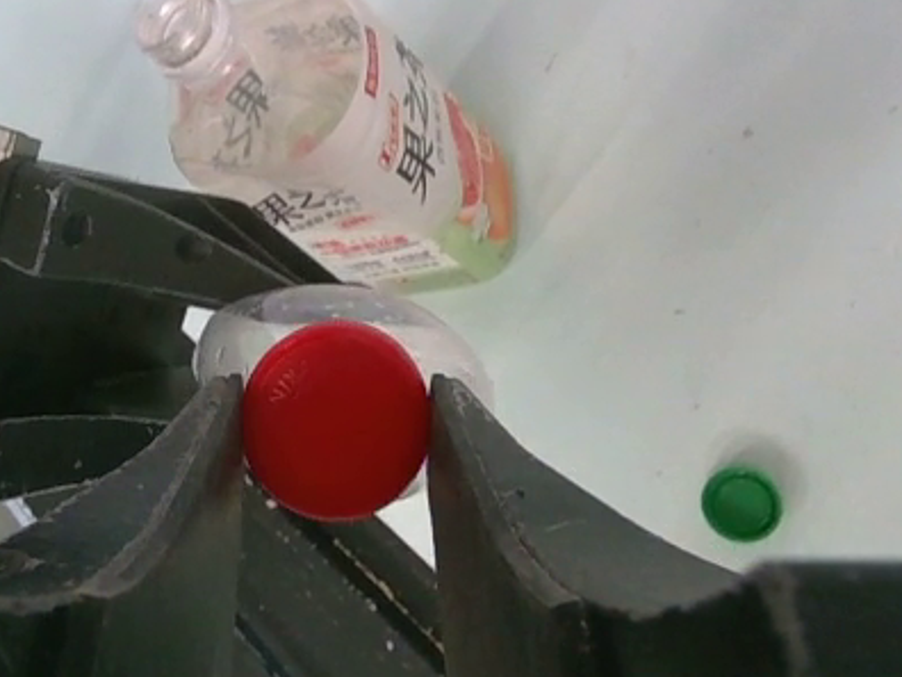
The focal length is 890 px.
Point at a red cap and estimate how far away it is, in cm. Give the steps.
Position in the image: (338, 404)
Endpoints: (335, 322), (335, 520)
Size in pixels = 520 − 322 = 198 px
Real size ≈ 3.1 cm
Distance from the camera = focal length × real size ÷ size in pixels = 890 × 3.1 ÷ 198 = 13.9 cm
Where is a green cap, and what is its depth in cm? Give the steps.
Position in the image: (741, 500)
Endpoints: (742, 466), (742, 541)
Size in pixels = 541 − 466 = 75 px
Real size ≈ 3.0 cm
Distance from the camera = focal length × real size ÷ size in pixels = 890 × 3.0 ÷ 75 = 35.6 cm
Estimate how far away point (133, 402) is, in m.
0.231
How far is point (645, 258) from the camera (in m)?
0.408
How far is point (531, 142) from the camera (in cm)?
45.0
